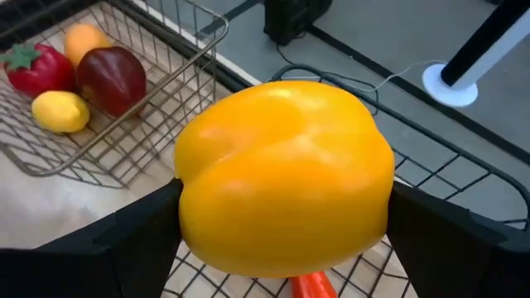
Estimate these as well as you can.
**Camera-frame coordinates of the dark red apple (x right, y down, z forward), in inches?**
(-7.0, -3.1, 12.4)

**Can you work out the 3D position of the lemon relative to the camera? Please use x right, y down, z forward and give the numbers in inches.**
(-9.5, -1.6, 12.4)

**Give the position of the yellow pepper in the camera frame (x right, y down, z forward), in inches.**
(0.3, 0.4, 3.2)

